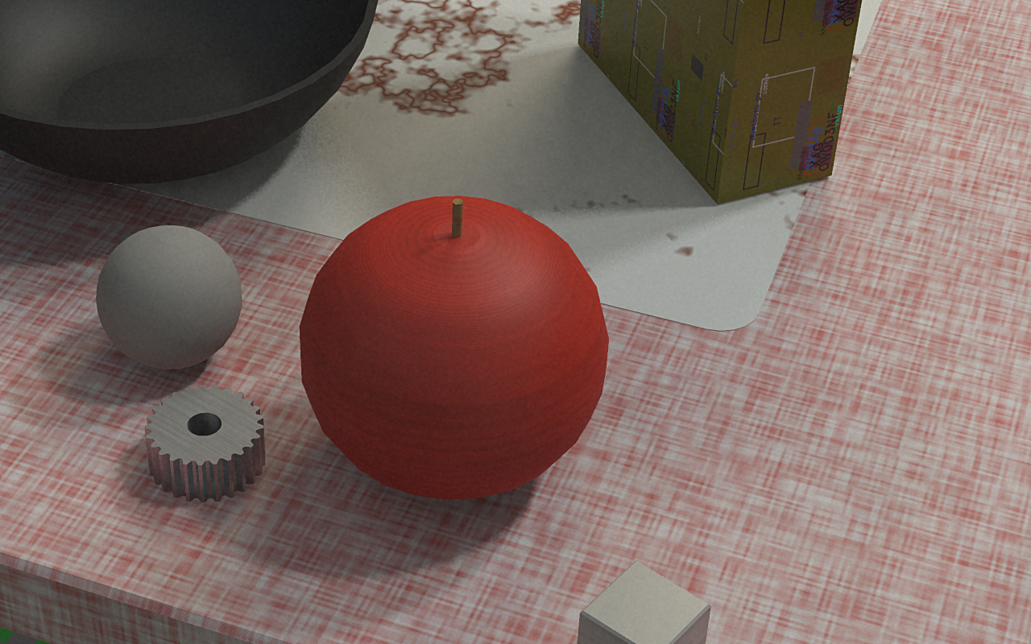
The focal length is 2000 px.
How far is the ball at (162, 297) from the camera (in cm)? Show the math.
Physical span ~ 3.9 cm
Edges: (96, 297), (241, 297)
Span in the image = 241 - 96 = 145 px
Depth = focal length * physical span / span in the image = 2000 * 3.9 / 145 = 53.8 cm
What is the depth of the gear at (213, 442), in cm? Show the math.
Physical span ~ 3.0 cm
Edges: (147, 449), (264, 437)
Span in the image = sqrt((264 - 147)**2 + (449 - 437)**2) = 118 px
Depth = focal length * physical span / span in the image = 2000 * 3.0 / 118 = 50.8 cm
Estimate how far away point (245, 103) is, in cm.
65.5
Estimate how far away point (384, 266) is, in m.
0.488
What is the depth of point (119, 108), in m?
0.650
